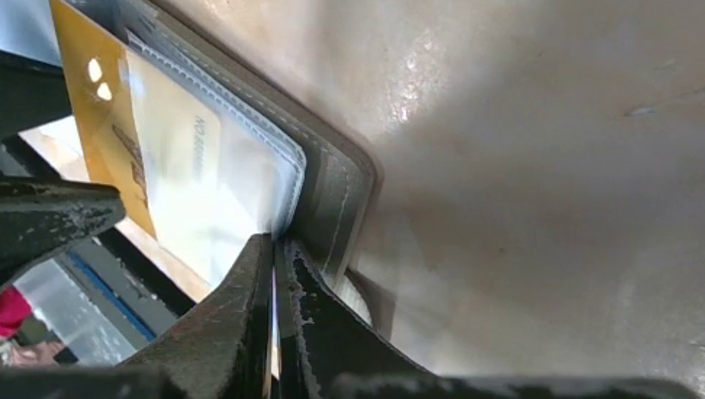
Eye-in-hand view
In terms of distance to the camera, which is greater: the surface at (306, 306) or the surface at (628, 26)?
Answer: the surface at (306, 306)
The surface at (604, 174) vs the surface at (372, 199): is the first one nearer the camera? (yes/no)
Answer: yes
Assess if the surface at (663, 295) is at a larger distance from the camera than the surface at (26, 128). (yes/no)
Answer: no
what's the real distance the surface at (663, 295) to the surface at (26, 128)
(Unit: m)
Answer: 0.166 metres
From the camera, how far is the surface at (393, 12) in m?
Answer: 0.089 metres
